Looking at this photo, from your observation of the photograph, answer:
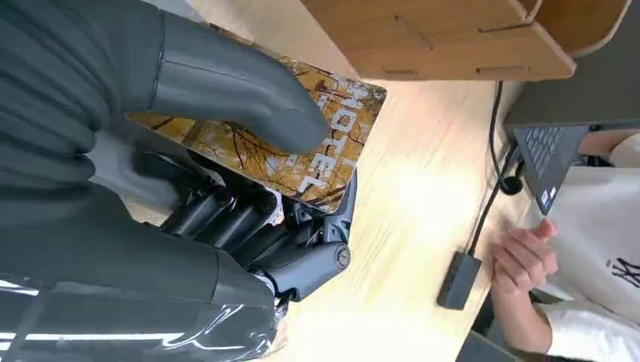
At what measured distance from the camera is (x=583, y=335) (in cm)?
54.7

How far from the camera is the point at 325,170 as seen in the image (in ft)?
0.427

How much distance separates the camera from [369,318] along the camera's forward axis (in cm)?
36.0

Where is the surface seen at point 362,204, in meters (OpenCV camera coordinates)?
(0.039, 0.019, 0.301)

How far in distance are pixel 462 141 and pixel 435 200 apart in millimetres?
79

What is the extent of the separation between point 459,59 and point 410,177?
170 mm

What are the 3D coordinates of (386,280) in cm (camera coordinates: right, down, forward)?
(7.3, 10.9, 36.3)

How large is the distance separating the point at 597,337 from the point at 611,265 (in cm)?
16.2

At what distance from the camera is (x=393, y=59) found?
21.9 centimetres

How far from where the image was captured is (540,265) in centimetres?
45.7

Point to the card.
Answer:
[318,150]

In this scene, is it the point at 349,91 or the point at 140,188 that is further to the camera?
the point at 140,188

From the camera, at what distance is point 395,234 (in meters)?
0.351

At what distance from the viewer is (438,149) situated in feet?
1.188

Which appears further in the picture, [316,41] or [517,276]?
[517,276]

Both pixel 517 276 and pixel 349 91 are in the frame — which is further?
pixel 517 276

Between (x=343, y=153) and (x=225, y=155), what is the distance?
0.047 meters

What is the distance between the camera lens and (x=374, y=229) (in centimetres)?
32.5
